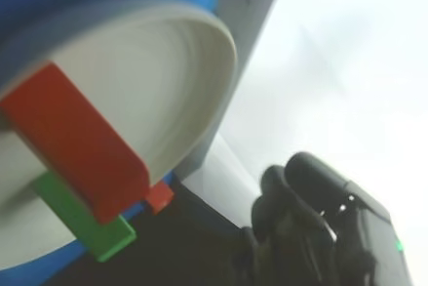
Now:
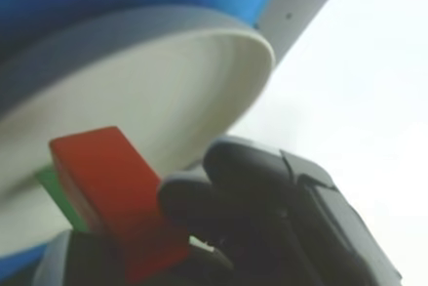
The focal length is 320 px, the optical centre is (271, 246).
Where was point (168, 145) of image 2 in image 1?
[159, 145]
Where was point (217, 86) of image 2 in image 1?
[196, 76]
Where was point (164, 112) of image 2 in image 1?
[148, 110]
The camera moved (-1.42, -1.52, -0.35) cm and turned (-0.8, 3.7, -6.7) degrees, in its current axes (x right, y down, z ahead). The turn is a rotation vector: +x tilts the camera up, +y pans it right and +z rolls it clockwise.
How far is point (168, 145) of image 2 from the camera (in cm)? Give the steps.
Same point in image 1: (159, 145)
Lens distortion: small
Corrected for the turn = (159, 145) rotated by (0.8, -3.7, 6.7) degrees = (148, 124)
Disparity in y = 124 - 145 = -21 px
Pixels from centre = 124 - 246 = -122 px
Depth = (focal length × move down - pixels from centre × move ahead) / disparity = (320 × (-1.52) - (-122) × (-0.35)) / (-21) = (-486.4 - 42.7) / (-21) = -529.1 / (-21) = 25.2 cm
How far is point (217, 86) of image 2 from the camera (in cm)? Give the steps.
Same point in image 1: (196, 76)
Lens distortion: small
Corrected for the turn = (196, 76) rotated by (0.8, -3.7, 6.7) degrees = (194, 59)
Disparity in y = 59 - 86 = -27 px
Pixels from centre = 59 - 246 = -187 px
Depth = (focal length × move down - pixels from centre × move ahead) / disparity = (320 × (-1.52) - (-187) × (-0.35)) / (-27) = (-486.4 - 65.45) / (-27) = -551.85 / (-27) = 20.4 cm
